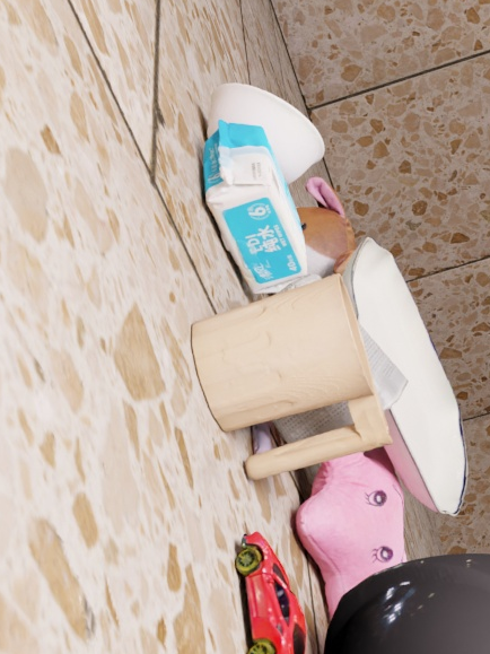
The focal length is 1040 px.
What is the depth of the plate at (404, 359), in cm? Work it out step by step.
Edges: (372, 239), (441, 514)
Real size ≈ 25.3 cm
Size in the image = √((441 - 372)² + (514 - 239)²) = 284 px
Distance = focal length · real size / size in the image = 1040 · 25.3 / 284 = 92.6 cm
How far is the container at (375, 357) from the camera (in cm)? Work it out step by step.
Edges: (352, 273), (277, 443)
Real size ≈ 14.0 cm
Size in the image = √((352 - 277)² + (443 - 273)²) = 186 px
Distance = focal length · real size / size in the image = 1040 · 14.0 / 186 = 78.3 cm
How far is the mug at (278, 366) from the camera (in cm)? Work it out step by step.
Edges: (264, 298), (313, 465)
Real size ≈ 11.8 cm
Size in the image = √((313 - 264)² + (465 - 298)²) = 174 px
Distance = focal length · real size / size in the image = 1040 · 11.8 / 174 = 70.5 cm
